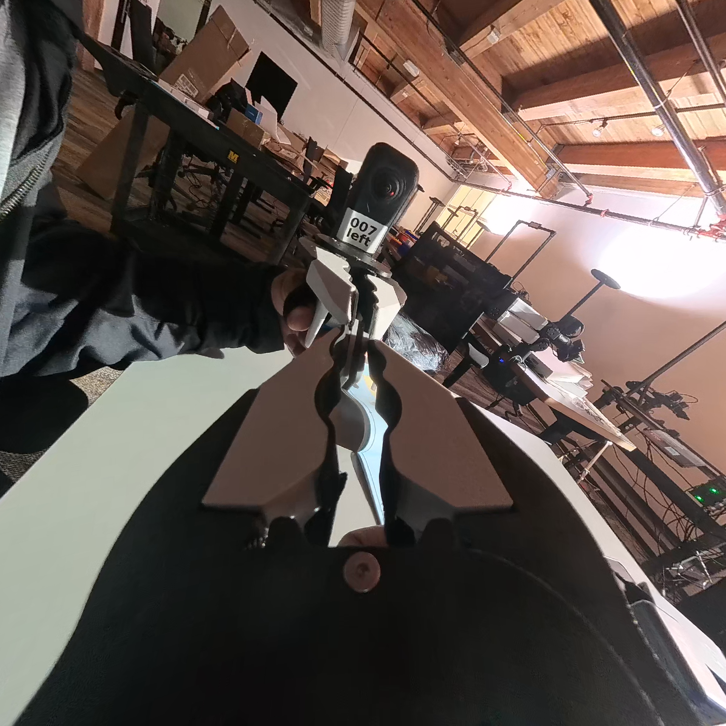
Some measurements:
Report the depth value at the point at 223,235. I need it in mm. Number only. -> 2675
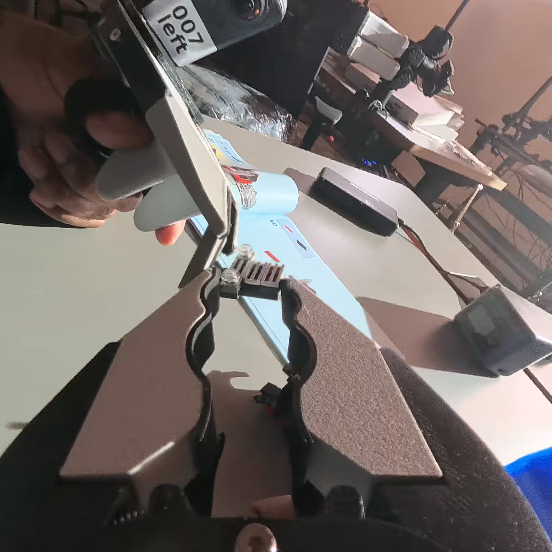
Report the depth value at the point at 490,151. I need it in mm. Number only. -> 3271
